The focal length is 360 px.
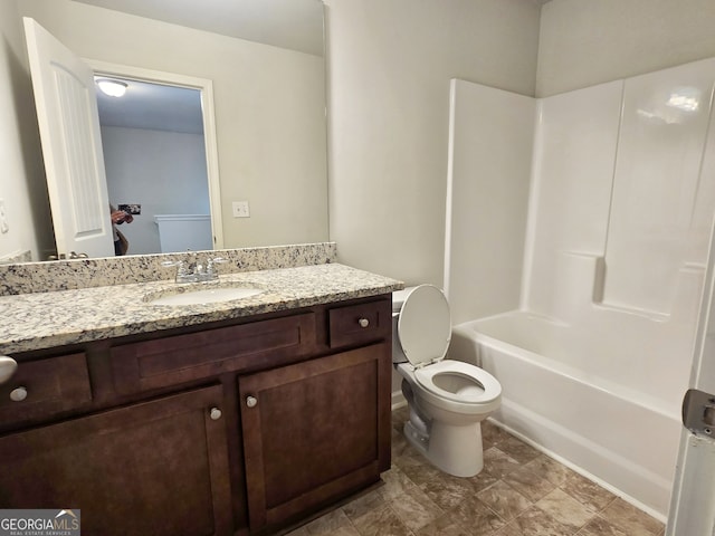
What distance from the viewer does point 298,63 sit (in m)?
1.71

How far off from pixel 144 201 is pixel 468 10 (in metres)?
2.02

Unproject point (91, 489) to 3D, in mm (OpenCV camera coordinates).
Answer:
(-713, 594, 974)

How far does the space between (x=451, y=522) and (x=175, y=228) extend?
63.7 inches

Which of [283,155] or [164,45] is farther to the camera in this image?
[283,155]

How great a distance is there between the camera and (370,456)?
1.49 metres

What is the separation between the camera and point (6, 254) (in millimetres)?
1199

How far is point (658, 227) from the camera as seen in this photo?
6.40ft

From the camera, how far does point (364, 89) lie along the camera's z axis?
183 cm

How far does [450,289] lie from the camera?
226 cm

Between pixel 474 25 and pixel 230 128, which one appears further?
pixel 474 25

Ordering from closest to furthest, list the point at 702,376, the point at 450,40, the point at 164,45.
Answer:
the point at 702,376
the point at 164,45
the point at 450,40

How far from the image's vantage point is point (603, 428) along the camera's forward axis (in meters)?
1.59

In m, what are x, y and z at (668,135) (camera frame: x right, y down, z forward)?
(1.61, -0.69, 1.89)

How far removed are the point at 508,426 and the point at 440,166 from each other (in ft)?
4.92

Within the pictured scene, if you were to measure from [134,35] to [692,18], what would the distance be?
255 centimetres

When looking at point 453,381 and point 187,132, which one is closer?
point 187,132

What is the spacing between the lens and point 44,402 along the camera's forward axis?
0.89 meters

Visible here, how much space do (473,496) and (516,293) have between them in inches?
59.2

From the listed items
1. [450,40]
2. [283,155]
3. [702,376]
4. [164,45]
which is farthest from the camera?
[450,40]

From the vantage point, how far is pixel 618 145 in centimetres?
208

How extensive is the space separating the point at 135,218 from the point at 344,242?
0.94 m

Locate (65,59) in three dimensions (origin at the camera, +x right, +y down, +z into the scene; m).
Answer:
(-1.02, -0.73, 1.27)
